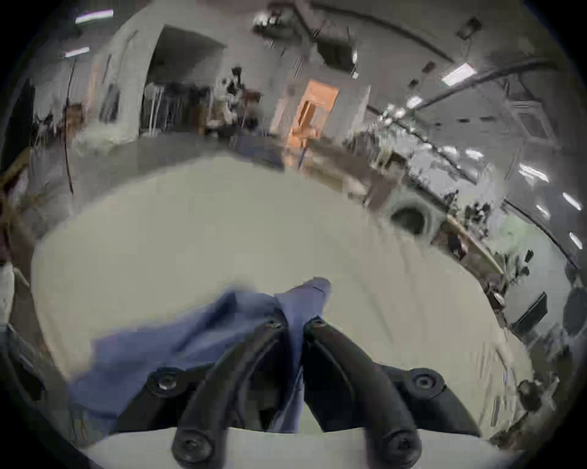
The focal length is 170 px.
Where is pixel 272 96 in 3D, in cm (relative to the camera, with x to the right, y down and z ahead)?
(-71.4, -458.9, 454.1)

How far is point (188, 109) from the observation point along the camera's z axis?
304.4 cm

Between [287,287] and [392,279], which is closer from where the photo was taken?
[287,287]

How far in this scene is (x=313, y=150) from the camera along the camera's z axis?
1.461 m

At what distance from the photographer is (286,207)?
595 mm

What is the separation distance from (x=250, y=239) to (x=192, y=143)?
123.19 inches

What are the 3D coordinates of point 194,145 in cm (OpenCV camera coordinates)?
(-171.5, -155.1, 242.9)

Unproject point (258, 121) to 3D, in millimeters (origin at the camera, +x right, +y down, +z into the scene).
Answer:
(-1061, -3444, 4484)

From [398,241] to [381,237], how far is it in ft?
0.567

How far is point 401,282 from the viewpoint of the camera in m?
0.544

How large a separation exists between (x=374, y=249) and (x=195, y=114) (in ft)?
15.407

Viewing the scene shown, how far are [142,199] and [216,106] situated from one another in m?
4.860

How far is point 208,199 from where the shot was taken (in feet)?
1.504

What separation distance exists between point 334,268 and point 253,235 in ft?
0.757

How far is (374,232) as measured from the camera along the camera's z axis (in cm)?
78.0

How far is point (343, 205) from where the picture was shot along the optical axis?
34.42 inches

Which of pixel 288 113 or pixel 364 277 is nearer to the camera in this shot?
pixel 364 277

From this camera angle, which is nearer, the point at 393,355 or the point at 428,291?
the point at 393,355

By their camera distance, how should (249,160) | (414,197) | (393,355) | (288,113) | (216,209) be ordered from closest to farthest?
(393,355) → (216,209) → (249,160) → (414,197) → (288,113)

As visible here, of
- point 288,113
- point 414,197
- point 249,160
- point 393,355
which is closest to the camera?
point 393,355

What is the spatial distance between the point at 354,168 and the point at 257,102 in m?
4.563

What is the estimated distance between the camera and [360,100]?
14.670 ft

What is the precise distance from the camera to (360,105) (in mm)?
4555
